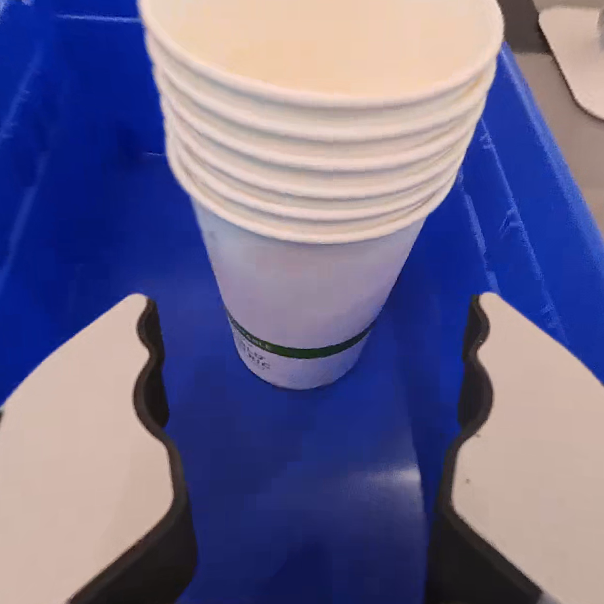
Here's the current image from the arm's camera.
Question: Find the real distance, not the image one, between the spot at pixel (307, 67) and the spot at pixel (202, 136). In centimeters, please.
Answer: Approx. 5.4 centimeters

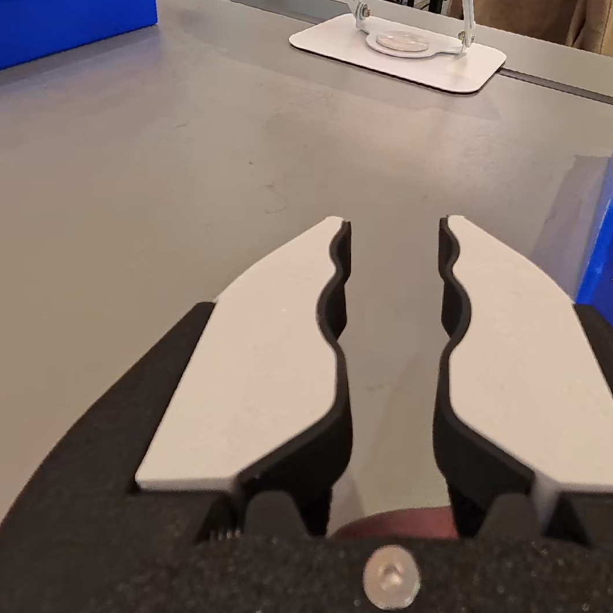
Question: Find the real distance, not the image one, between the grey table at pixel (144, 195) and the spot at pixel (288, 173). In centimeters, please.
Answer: Approx. 9.1 centimeters

